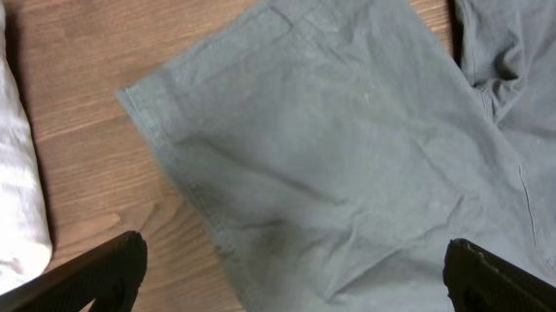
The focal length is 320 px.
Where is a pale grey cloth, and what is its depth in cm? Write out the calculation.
Pixel: (316, 121)
Opposite edges: (222, 253), (509, 81)
Span in the image = sqrt((509 - 222)^2 + (253 - 81)^2) = 335 px
Real span ≈ 34.1 cm
Distance = focal length * real span / span in the image = 320 * 34.1 / 335 = 32.6 cm
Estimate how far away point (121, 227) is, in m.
0.304
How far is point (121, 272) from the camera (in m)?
0.083
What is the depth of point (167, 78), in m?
0.304
